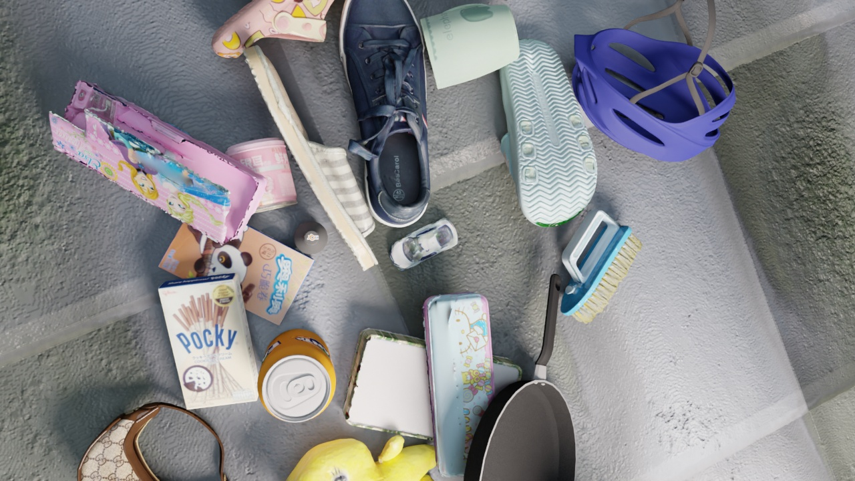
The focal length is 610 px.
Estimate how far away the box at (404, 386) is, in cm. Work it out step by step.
Endpoints: (357, 343), (521, 378)
True size ≈ 20.5 cm
Apparent size = √((521 − 357)² + (378 − 343)²) = 168 px
Distance = focal length × true size ÷ apparent size = 610 × 20.5 ÷ 168 = 74.4 cm
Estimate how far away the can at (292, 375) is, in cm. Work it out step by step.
Endpoints: (296, 328), (296, 422)
True size ≈ 10.3 cm
Apparent size = 422 − 328 = 94 px
Distance = focal length × true size ÷ apparent size = 610 × 10.3 ÷ 94 = 66.8 cm
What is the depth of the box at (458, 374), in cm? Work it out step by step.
Endpoints: (447, 294), (462, 476)
True size ≈ 21.3 cm
Apparent size = √((462 − 447)² + (476 − 294)²) = 183 px
Distance = focal length × true size ÷ apparent size = 610 × 21.3 ÷ 183 = 71.0 cm
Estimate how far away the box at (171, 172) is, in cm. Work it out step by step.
Endpoints: (49, 113), (247, 225)
True size ≈ 23.7 cm
Apparent size = √((247 − 49)² + (225 − 113)²) = 227 px
Distance = focal length × true size ÷ apparent size = 610 × 23.7 ÷ 227 = 63.7 cm
